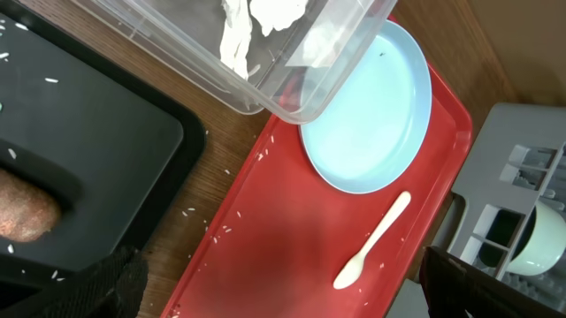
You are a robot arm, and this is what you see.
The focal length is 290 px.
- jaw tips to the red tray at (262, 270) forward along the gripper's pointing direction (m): 0.15
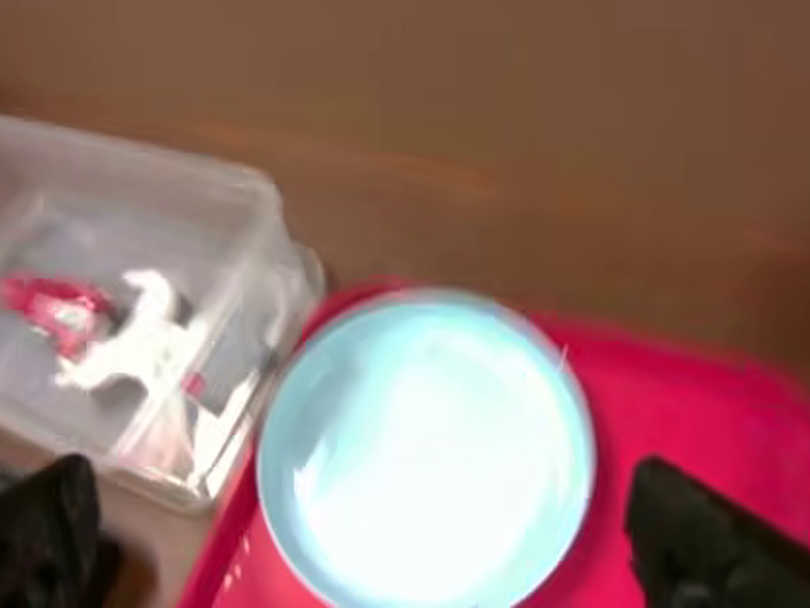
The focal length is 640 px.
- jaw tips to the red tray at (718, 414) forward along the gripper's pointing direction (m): 0.21
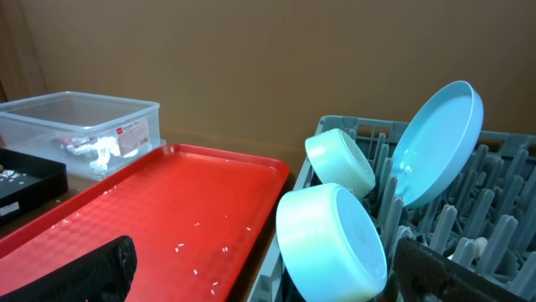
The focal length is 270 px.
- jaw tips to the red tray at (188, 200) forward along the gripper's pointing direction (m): 0.30
